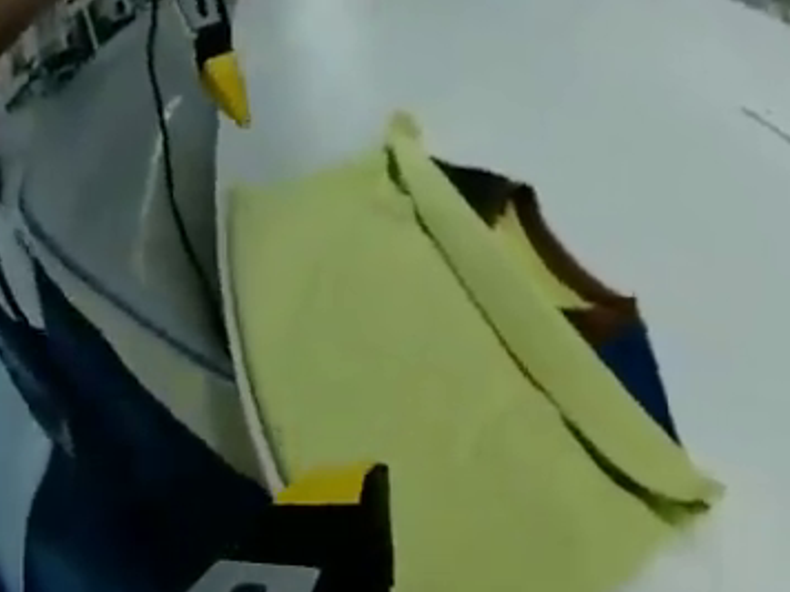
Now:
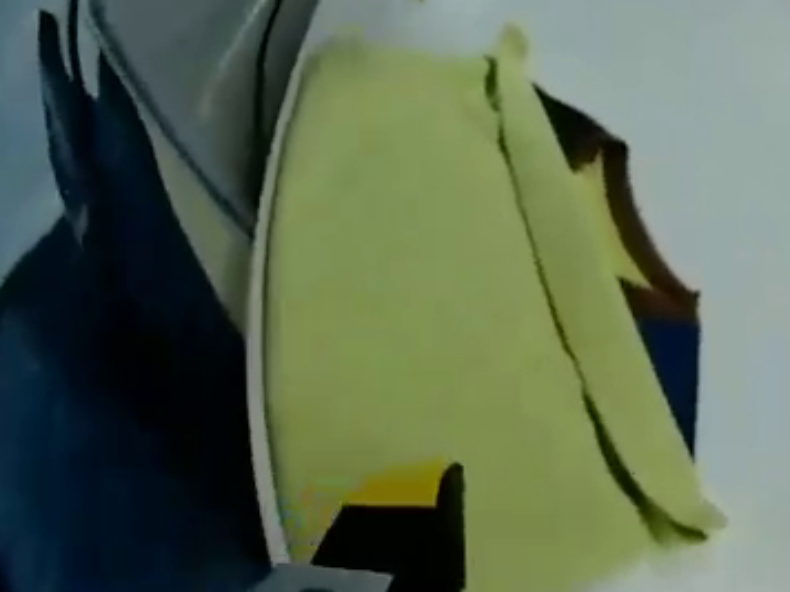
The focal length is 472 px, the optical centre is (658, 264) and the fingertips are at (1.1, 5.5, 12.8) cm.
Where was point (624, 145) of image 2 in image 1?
[528, 187]
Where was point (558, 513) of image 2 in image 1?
[575, 529]
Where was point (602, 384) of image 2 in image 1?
[575, 404]
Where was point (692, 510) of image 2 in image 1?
[691, 486]
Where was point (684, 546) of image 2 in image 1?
[694, 519]
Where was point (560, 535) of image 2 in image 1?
[583, 547]
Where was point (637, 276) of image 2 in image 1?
[576, 300]
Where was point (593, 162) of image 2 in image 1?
[506, 213]
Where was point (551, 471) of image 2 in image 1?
[557, 494]
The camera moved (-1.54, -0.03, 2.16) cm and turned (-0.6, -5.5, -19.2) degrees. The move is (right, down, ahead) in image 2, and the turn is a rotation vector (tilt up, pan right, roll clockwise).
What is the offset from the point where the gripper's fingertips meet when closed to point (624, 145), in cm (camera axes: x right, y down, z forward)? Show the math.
Match in image 1: (528, 187)
Lens distortion: too large to triangulate
Estimated depth ≈ 31.9 cm
Right of the camera ≈ -2.3 cm
Down from the camera ≈ -8.2 cm
From the fingertips = (right, down, depth) - fingertips = (-2.3, -8.2, 31.9) - (1.1, 5.5, 12.8) = (-3.4, -13.7, 19.1) cm
Between the fingers? no
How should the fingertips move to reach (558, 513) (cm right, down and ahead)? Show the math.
Match in image 1: (575, 529)
Lens distortion: significant, but it mostly cancels in the depth
Without the rotation = (575, 529) rotated by (0.6, 5.5, 19.2) degrees = (541, 484)
Disparity in y = 484 - 513 = -29 px
Pixels from centre = 484 - 264 = 220 px
Depth = (focal length · move down - pixels from centre · move ahead) / disparity = (472 · (-0.03) - 220 · 2.16) / (-29) = (-14.16 - 475.2) / (-29) = -489.36 / (-29) = 16.9 cm
Right of the camera ≈ -4.0 cm
Down from the camera ≈ 10.1 cm
From the fingertips = (right, down, depth) - fingertips = (-4.0, 10.1, 16.9) - (1.1, 5.5, 12.8) = (-5.1, 4.6, 4.1) cm
Between the fingers? no
